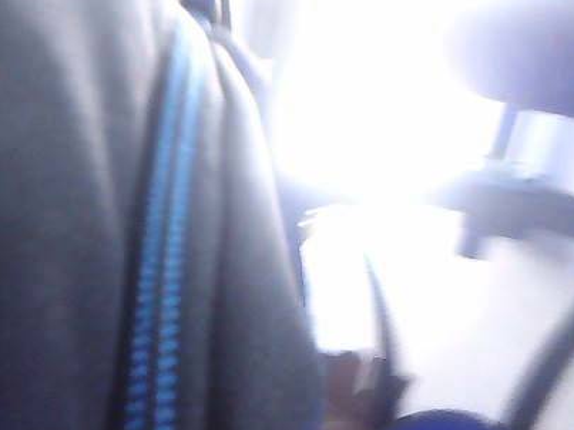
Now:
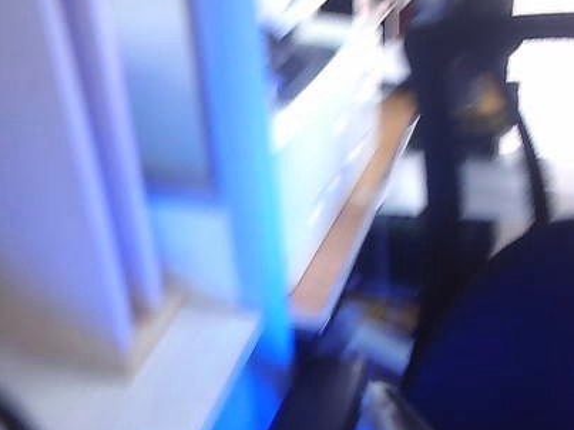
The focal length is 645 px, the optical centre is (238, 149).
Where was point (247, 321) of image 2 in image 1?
out of view
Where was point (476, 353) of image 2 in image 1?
out of view
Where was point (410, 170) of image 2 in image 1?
hidden
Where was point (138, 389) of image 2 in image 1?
out of view
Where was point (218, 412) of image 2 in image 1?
out of view
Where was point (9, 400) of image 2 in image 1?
out of view
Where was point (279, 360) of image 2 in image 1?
out of view
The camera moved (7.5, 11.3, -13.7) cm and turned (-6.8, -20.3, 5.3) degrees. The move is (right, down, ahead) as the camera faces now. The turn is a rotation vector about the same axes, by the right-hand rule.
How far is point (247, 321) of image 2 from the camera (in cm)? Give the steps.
Same point in image 1: out of view, so can't triangulate
Estimated depth ≈ 69.8 cm
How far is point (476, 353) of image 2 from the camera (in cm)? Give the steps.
Same point in image 1: out of view, so can't triangulate
Estimated depth ≈ 71.7 cm
